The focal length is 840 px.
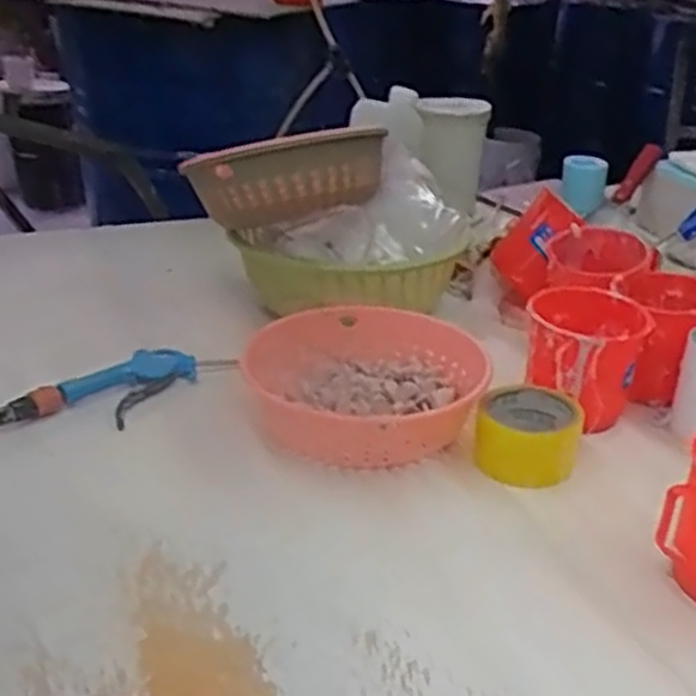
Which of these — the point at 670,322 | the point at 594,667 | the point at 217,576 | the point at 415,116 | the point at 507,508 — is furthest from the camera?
the point at 415,116

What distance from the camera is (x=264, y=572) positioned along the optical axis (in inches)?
24.75

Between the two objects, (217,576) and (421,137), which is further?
(421,137)

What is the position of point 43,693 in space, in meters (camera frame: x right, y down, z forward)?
(-0.188, 0.215, 0.525)

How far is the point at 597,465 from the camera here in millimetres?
771

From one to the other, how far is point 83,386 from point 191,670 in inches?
15.57

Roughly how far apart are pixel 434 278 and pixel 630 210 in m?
0.597

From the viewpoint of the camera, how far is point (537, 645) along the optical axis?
0.567 m

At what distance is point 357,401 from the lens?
32.36 inches

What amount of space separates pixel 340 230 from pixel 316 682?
1.697 feet

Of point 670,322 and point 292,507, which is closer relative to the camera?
point 292,507

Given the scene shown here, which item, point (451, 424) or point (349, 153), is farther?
point (349, 153)

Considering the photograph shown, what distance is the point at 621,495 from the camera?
2.343ft

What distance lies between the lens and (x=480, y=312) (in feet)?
3.337

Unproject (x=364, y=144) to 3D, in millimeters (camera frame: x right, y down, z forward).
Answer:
(20, -213, 919)

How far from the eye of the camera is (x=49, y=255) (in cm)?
116.6

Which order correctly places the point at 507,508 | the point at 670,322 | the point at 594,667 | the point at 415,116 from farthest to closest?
1. the point at 415,116
2. the point at 670,322
3. the point at 507,508
4. the point at 594,667

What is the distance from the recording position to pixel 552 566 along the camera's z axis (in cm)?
63.4

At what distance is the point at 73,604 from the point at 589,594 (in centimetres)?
37.8

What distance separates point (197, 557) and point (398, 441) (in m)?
0.210

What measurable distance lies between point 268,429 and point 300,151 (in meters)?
0.300

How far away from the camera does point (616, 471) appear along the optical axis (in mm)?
751

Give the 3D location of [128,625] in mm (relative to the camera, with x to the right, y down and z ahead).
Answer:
(-149, 191, 578)
